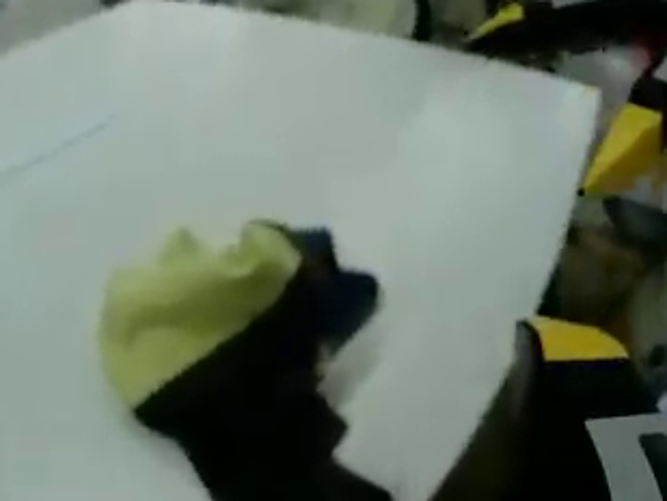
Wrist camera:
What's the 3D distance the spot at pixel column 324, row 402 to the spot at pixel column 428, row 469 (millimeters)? approx 84 millimetres
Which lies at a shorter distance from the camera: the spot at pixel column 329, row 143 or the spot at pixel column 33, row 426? It looks like the spot at pixel column 33, row 426 is nearer.
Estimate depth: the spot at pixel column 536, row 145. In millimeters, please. Roughly 508 millimetres.
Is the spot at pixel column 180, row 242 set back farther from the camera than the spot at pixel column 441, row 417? yes
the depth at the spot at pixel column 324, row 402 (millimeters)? I'd estimate 299 millimetres.
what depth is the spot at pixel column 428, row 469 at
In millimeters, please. 267 millimetres or so.
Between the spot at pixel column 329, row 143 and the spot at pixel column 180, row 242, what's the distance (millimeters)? It's about 232 millimetres.
